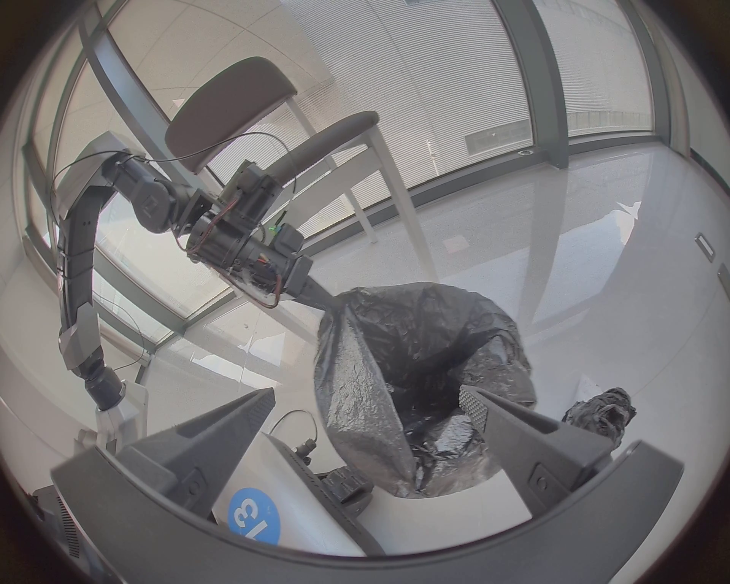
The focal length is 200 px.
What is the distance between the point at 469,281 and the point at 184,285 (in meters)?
1.72

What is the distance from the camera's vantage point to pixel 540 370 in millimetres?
292

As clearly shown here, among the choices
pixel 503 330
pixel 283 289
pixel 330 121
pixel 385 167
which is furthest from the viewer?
pixel 330 121

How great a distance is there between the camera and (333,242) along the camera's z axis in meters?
0.93

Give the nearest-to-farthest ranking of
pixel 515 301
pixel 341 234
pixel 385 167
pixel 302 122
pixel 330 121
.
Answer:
pixel 385 167 < pixel 515 301 < pixel 302 122 < pixel 330 121 < pixel 341 234

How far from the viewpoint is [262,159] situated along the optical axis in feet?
2.26

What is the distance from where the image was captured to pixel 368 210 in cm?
85.9

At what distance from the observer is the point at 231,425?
0.05 m

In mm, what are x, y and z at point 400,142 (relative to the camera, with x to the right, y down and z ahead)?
(145, -624, 689)

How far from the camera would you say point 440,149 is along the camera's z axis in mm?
698

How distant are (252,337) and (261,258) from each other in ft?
2.55

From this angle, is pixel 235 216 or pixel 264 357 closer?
pixel 235 216

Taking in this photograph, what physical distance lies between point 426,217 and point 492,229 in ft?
0.90

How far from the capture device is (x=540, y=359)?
304 millimetres

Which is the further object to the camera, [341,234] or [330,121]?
[341,234]

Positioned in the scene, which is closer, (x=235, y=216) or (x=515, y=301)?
(x=235, y=216)

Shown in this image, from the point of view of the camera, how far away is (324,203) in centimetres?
30.1

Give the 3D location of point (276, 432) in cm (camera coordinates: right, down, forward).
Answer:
(-26.3, 41.5, 47.8)

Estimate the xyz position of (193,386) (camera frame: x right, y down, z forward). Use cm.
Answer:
(-98.7, 53.7, 83.3)

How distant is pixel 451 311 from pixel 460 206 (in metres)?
0.66

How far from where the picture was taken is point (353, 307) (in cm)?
27.8

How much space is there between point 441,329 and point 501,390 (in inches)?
3.91

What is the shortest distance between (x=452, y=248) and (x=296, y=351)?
621 millimetres
